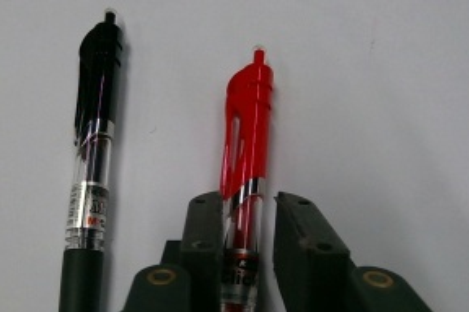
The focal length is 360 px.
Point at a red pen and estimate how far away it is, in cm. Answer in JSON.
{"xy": [249, 85], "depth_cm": 12.2}
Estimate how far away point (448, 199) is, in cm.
11.4
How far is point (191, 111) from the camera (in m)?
0.131
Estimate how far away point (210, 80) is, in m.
0.135
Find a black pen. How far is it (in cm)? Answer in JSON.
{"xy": [101, 44], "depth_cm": 13.2}
